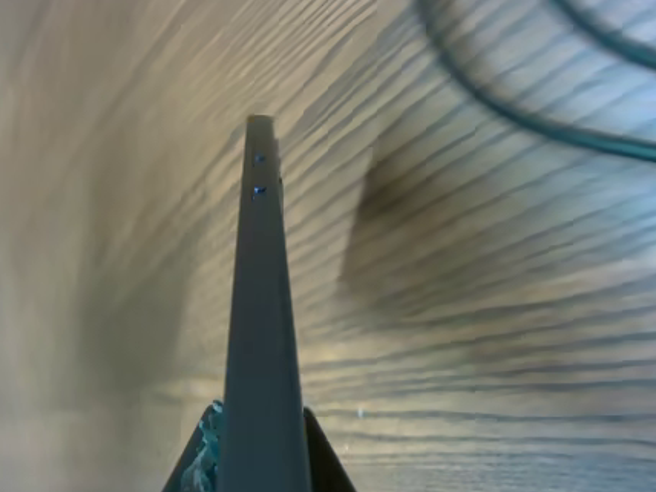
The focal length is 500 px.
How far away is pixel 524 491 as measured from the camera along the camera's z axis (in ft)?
0.563

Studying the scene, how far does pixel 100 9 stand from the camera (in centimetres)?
36.2

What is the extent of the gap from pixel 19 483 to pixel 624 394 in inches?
28.58

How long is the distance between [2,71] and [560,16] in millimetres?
558

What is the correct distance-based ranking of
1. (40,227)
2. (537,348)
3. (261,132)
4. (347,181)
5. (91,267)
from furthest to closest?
(40,227) > (91,267) > (347,181) > (537,348) > (261,132)

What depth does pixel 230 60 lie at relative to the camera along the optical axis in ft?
0.858

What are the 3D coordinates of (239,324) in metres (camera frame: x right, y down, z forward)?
(-0.015, 0.013, 0.082)

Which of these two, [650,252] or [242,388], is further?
[650,252]

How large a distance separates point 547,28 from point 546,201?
0.173 feet

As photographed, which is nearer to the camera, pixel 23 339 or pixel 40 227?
pixel 40 227

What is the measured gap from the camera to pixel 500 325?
0.174 metres

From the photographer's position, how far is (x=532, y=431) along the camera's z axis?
0.554 ft

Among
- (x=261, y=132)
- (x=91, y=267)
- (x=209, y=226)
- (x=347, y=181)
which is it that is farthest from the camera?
(x=91, y=267)

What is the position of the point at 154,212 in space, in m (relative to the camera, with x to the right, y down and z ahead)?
(-0.118, -0.023, 0.325)

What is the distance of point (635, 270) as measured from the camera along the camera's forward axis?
14.8 cm

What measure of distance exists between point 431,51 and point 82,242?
1.143 ft

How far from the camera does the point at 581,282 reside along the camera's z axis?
0.157m

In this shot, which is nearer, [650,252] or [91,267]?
[650,252]

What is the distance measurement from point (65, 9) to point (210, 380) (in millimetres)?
349

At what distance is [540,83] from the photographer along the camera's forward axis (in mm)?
161

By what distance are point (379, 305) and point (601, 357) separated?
0.261ft

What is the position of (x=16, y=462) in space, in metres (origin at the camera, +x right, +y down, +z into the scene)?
(-0.413, 0.287, 0.608)

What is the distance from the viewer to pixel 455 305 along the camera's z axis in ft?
0.605
